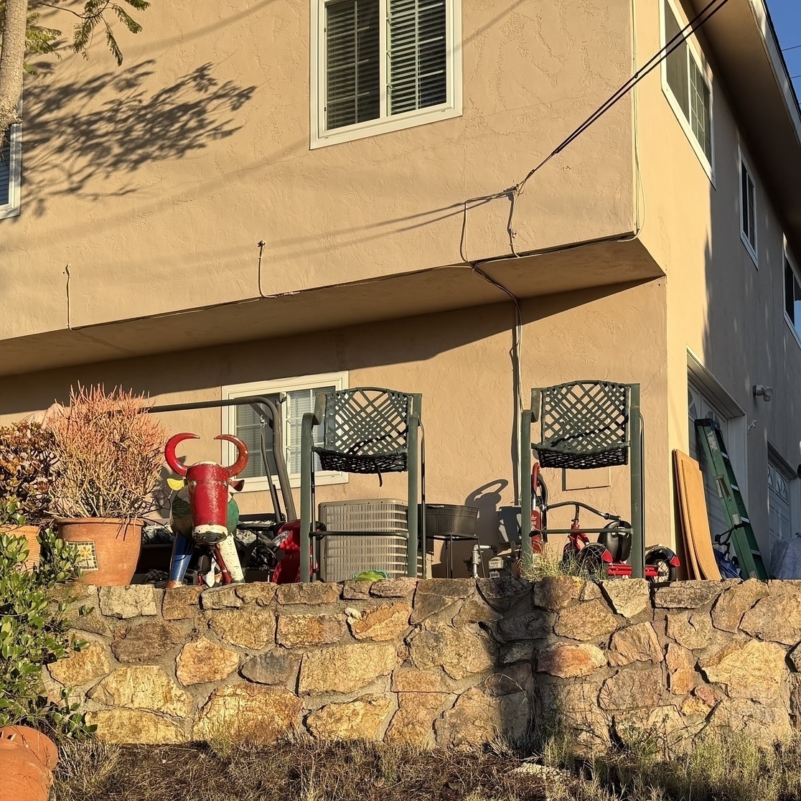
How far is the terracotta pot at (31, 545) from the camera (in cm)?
750.4
